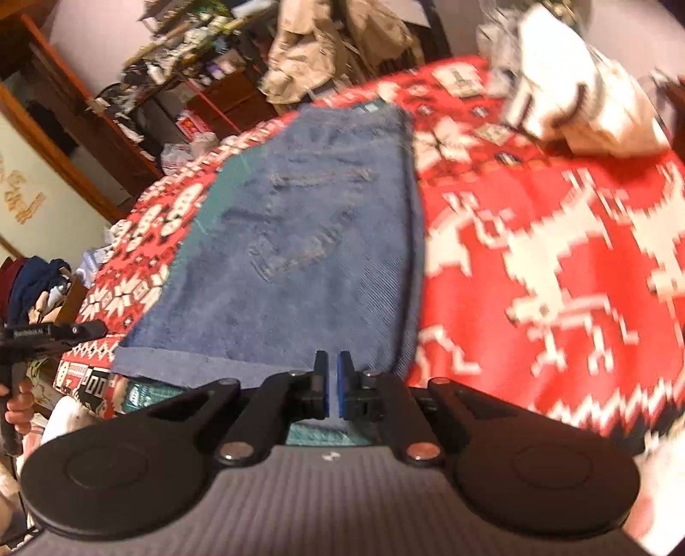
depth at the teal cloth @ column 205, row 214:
0.440 metres
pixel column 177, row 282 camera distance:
0.335 metres
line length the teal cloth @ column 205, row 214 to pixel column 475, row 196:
0.368 metres
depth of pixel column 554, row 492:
0.035 metres
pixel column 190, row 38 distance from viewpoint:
1.375 metres
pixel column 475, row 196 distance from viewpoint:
0.234 metres
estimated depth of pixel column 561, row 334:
0.147 metres
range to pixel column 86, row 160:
2.325 metres
